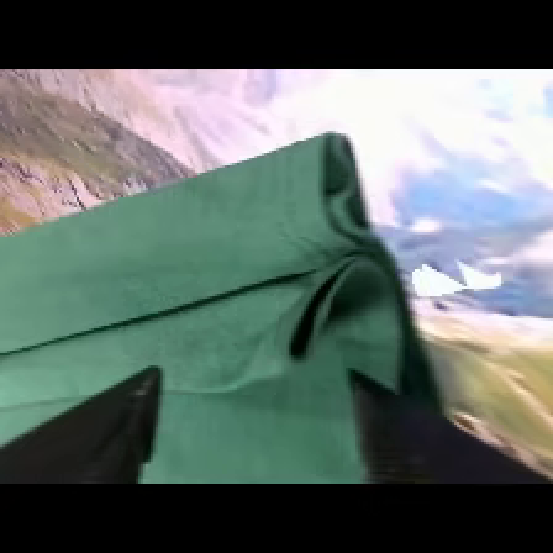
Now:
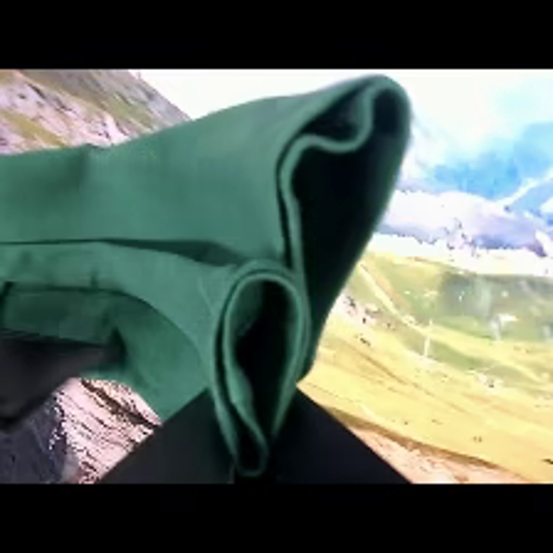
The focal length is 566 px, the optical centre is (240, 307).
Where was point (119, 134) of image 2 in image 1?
[93, 199]
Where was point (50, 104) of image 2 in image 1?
[12, 174]
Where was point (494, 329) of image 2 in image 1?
out of view
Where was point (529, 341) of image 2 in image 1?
out of view
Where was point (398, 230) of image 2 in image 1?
out of view
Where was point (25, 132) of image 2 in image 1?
[0, 217]
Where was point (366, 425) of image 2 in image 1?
out of view
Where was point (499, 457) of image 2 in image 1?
out of view
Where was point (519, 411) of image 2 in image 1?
out of view
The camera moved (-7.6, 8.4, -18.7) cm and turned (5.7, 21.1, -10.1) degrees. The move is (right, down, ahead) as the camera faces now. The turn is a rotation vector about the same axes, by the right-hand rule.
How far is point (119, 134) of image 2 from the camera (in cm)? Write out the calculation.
Same point in image 1: (93, 199)
Lens distortion: small
Without the rotation = (93, 199) rotated by (-5.7, -21.1, 10.1) degrees = (-138, 194)
Parallax in x = -138 - 119 = -257 px
Pixels from centre = -138 - 240 = -378 px
Depth = (focal length * move right - pixels from centre * move ahead) / parallax = (566 * (-7.6) - (-378) * (-18.7)) / (-257) = (-4301.6 - 7068.6) / (-257) = -11370.2 / (-257) = 44.2 cm
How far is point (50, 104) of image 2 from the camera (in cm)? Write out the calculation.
Same point in image 1: (12, 174)
Lens distortion: small
Without the rotation = (12, 174) rotated by (-5.7, -21.1, 10.1) degrees = (-244, 140)
Parallax in x = -244 - 50 = -294 px
Pixels from centre = -244 - 240 = -484 px
Depth = (focal length * move right - pixels from centre * move ahead) / parallax = (566 * (-7.6) - (-484) * (-18.7)) / (-294) = (-4301.6 - 9050.8) / (-294) = -13352.4 / (-294) = 45.4 cm
